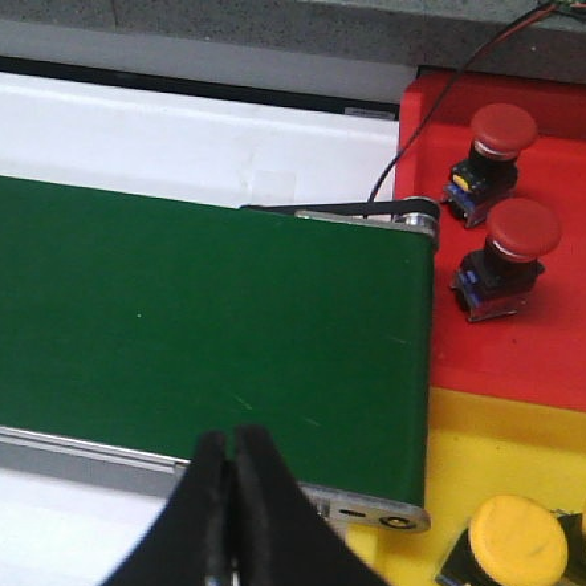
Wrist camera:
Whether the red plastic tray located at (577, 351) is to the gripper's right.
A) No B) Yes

B

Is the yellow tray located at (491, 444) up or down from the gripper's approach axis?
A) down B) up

A

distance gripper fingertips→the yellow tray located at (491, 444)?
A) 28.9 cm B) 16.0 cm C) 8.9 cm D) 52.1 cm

A

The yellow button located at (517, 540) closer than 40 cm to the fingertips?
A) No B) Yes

B

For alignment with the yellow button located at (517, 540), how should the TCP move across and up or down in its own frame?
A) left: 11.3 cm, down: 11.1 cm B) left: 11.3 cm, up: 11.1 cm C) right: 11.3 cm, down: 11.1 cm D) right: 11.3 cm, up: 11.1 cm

C

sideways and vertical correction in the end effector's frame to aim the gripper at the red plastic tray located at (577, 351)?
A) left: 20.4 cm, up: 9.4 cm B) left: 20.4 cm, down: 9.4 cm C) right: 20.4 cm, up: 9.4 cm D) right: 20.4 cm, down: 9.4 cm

D

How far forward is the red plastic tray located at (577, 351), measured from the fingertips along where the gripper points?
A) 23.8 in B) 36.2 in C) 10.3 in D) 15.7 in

C

